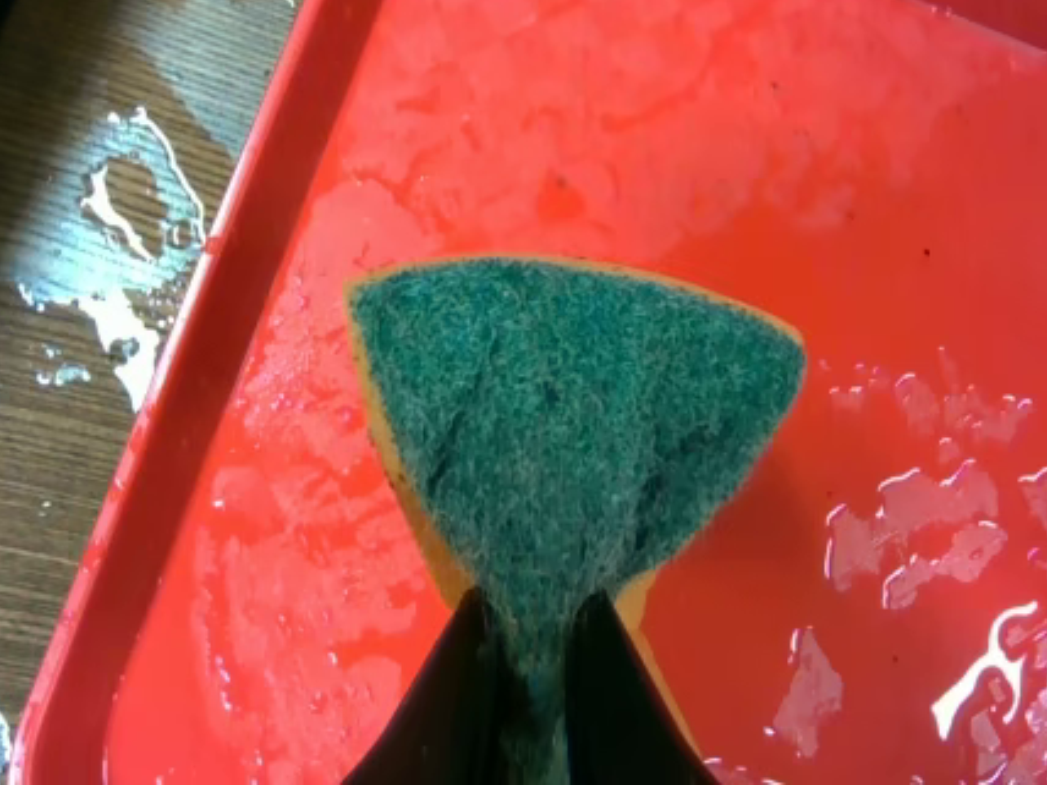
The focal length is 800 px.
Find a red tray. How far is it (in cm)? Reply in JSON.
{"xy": [813, 108], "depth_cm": 21.4}
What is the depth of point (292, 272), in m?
0.191
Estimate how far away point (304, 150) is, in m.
0.190
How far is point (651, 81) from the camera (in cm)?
20.9
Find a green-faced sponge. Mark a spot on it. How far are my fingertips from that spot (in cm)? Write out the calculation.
Where the fingertips would meet: at (531, 628), depth ≈ 9.5 cm
Green-faced sponge: at (578, 385), depth ≈ 9.7 cm
Ahead = object depth − fingertip depth = 9.7 − 9.5 = 0.2 cm
Right of the fingertips ≈ 0.6 cm
Down from the fingertips ≈ -2.9 cm
Distance = √(ahead² + right² + down²) = √(0.2² + 0.6² + (-2.9)²) = 3.0 cm
